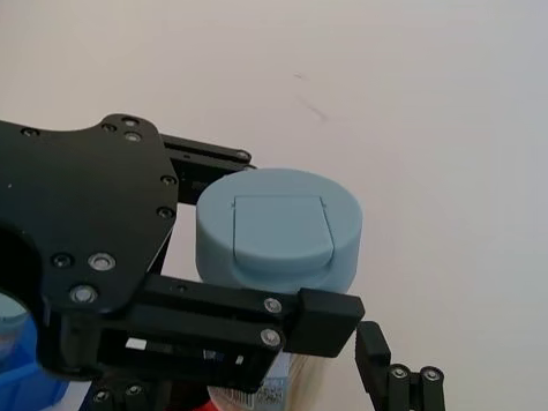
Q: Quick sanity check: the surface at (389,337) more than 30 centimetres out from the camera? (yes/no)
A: Yes
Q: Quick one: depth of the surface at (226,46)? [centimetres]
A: 50.2 centimetres
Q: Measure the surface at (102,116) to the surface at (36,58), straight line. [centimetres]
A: 16.3 centimetres
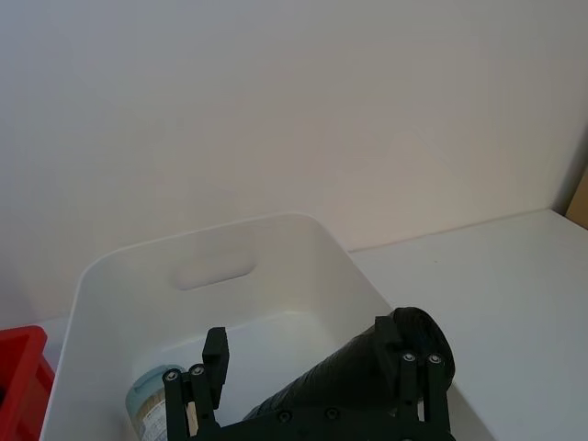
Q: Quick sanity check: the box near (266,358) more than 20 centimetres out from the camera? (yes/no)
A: Yes
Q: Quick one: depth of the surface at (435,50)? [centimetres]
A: 35.6 centimetres
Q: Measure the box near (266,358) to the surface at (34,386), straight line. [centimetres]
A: 18.1 centimetres
